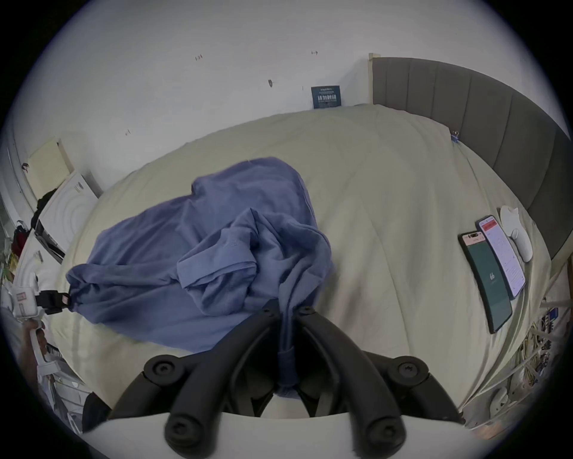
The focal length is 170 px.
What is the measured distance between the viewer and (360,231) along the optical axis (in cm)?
21.2

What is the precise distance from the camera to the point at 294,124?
0.550 m

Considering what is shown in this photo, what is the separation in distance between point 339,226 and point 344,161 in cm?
17.5

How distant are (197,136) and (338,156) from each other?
36.01 inches

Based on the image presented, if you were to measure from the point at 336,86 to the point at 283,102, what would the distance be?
0.339m

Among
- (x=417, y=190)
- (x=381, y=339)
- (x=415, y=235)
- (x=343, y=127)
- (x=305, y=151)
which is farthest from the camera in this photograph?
(x=343, y=127)

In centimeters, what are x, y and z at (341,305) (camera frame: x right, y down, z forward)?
(5.8, 7.9, 16.1)

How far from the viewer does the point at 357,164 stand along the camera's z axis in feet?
1.006

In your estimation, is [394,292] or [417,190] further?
[417,190]

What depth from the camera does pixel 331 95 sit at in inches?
30.74

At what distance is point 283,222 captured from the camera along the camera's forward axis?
174 millimetres

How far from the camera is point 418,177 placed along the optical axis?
0.255 m

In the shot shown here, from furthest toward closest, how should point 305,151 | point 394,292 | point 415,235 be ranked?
point 305,151, point 415,235, point 394,292

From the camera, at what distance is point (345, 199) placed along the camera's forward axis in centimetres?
25.3

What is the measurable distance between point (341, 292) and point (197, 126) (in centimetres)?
109.2

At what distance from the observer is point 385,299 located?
153mm

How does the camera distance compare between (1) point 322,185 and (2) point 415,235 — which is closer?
(2) point 415,235

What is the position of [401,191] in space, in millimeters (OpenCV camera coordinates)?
(196, -65, 242)

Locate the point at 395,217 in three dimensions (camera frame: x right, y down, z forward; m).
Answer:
(0.159, -0.018, 0.214)

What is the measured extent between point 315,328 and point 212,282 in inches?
4.74

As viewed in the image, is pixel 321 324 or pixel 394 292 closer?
pixel 321 324

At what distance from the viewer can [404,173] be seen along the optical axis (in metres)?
0.268

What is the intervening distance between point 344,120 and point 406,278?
571 mm
